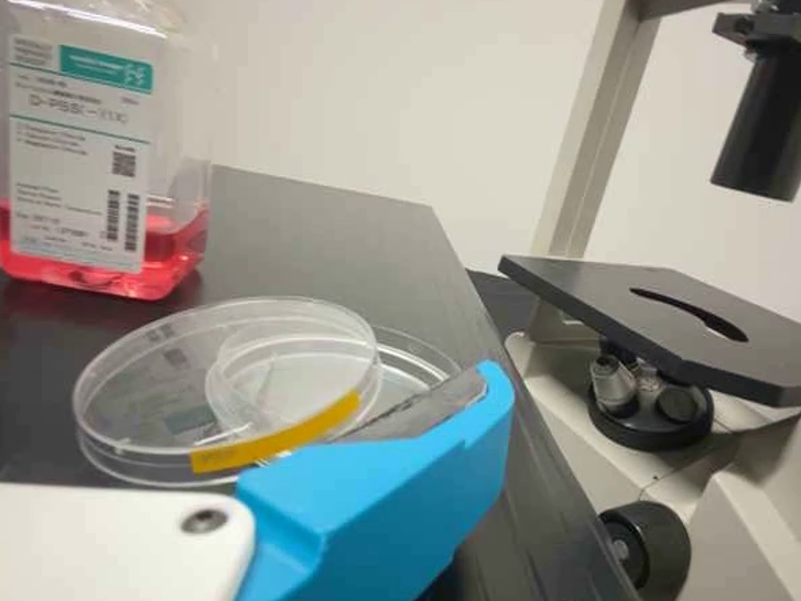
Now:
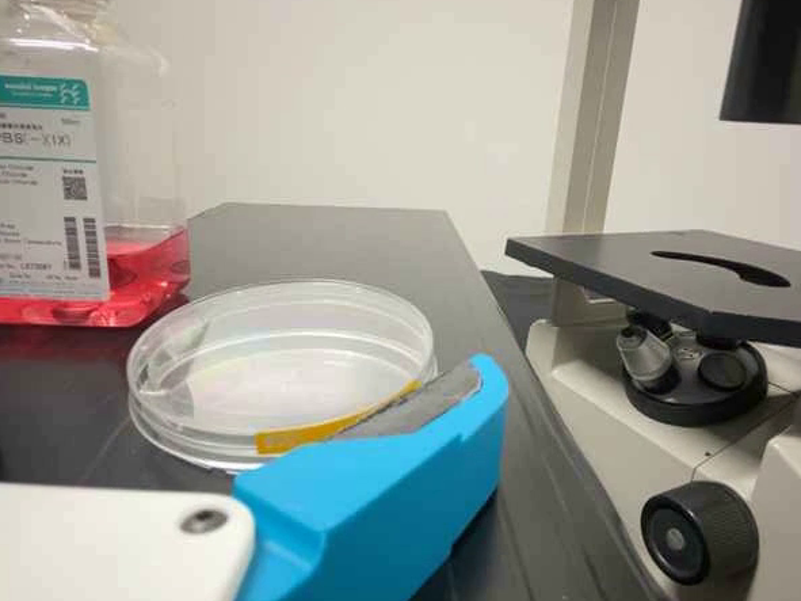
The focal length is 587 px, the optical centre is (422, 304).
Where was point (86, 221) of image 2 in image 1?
[129, 197]
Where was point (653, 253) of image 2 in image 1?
[631, 289]
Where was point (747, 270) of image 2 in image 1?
[712, 319]
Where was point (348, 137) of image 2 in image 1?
[342, 117]
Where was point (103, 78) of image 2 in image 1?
[168, 64]
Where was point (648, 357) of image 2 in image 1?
[617, 385]
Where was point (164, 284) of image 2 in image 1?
[185, 258]
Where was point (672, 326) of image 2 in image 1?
[638, 358]
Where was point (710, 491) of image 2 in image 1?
[655, 512]
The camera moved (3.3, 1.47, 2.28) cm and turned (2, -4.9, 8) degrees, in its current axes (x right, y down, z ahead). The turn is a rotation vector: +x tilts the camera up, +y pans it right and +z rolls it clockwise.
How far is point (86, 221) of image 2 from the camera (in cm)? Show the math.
Match in image 1: (129, 197)
Lens distortion: small
Corrected for the turn = (129, 197) rotated by (-2, 4.9, -8) degrees = (180, 258)
Shift in x = 180 - 86 = 94 px
Pixels from centre = 180 - 422 = -242 px
Depth = (focal length · move right - pixels from centre · move ahead) / shift = (587 · 3.3 - (-242) · 2.28) / 94 = (1937.1 - (-551.76)) / 94 = 2488.86 / 94 = 26.5 cm
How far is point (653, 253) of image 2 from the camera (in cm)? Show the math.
Match in image 1: (631, 289)
Lens distortion: small
Corrected for the turn = (631, 289) rotated by (-2, 4.9, -8) degrees = (686, 276)
Shift in x = 686 - 653 = 33 px
Pixels from centre = 686 - 422 = 264 px
Depth = (focal length · move right - pixels from centre · move ahead) / shift = (587 · 3.3 - 264 · 2.28) / 33 = (1937.1 - 601.92) / 33 = 1335.18 / 33 = 40.5 cm
